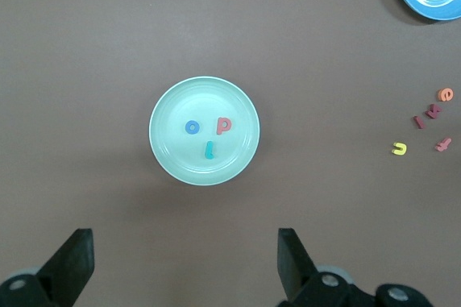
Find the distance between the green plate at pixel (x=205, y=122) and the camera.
0.578 m.
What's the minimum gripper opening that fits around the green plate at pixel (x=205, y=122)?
0.196 m.
